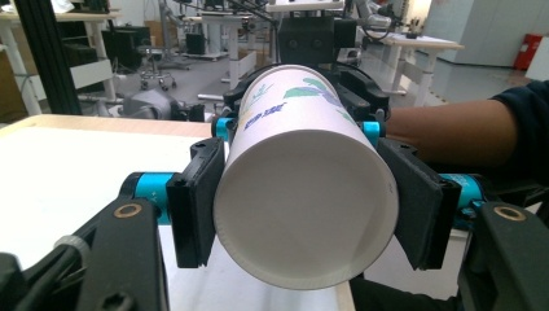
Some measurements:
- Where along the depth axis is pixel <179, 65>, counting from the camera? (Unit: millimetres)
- Close to 3732 millimetres.
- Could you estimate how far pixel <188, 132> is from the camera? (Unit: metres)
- The camera is 0.520 metres from pixel <188, 132>.
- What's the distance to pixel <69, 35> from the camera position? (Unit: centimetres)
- Looks like 235.5 centimetres.
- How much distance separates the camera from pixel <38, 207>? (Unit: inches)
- Maybe 11.9 inches.
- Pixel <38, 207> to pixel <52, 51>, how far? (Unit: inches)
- About 40.9 inches, straight-line.
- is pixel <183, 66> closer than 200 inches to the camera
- Yes
